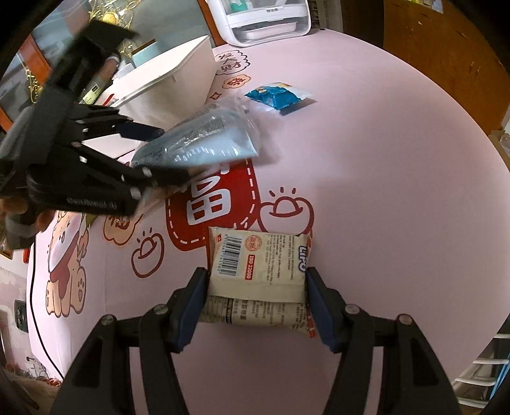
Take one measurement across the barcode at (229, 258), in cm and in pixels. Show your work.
Physical span ≈ 2.5 cm
Opposite edges: (226, 274), (234, 236)
Span in the image = √((234 − 226)² + (274 − 236)²) = 39 px
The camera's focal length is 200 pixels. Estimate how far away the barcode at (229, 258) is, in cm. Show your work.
Depth = focal length × physical span ÷ span in the image = 200 × 2.5 ÷ 39 = 12.8 cm
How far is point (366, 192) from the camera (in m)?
0.137
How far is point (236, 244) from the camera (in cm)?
12.1
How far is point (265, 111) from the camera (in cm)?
20.5
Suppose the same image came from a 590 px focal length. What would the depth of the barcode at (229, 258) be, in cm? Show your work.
Depth = focal length × physical span ÷ span in the image = 590 × 2.5 ÷ 39 = 37.8 cm
